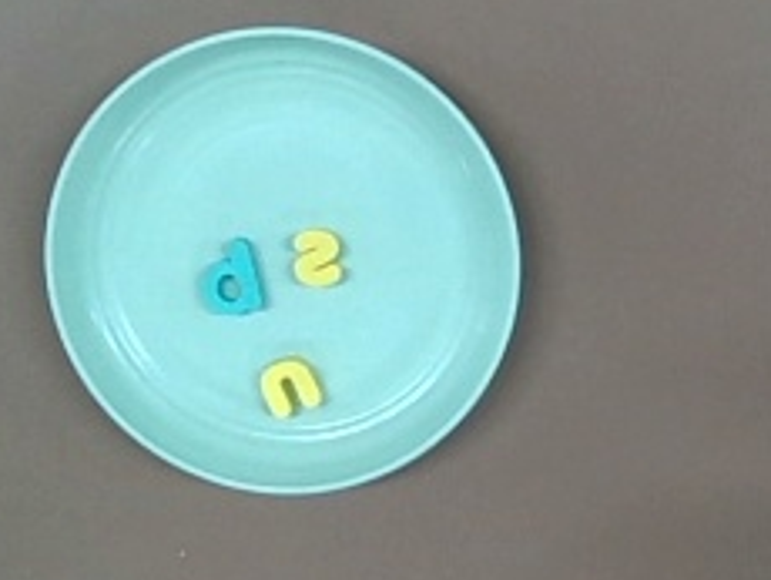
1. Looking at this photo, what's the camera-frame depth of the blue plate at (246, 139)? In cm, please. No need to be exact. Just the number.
55
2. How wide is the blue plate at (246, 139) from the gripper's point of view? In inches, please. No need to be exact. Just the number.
8
